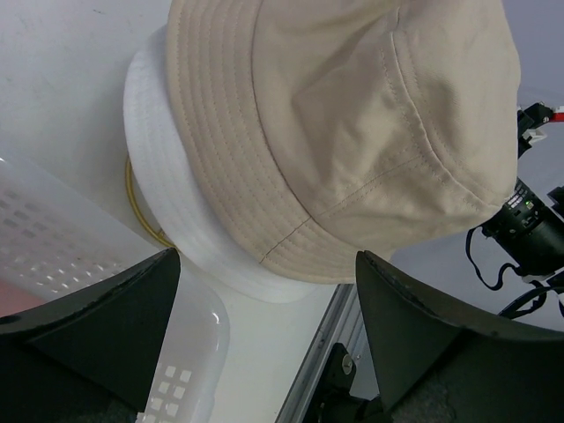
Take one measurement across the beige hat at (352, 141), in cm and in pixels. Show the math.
Physical size ≈ 19.2 cm
Edges: (182, 141), (515, 141)
Size in pixels = 515 − 182 = 333 px
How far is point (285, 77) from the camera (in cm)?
19.1
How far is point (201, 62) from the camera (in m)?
0.200
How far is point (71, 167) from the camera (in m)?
0.274
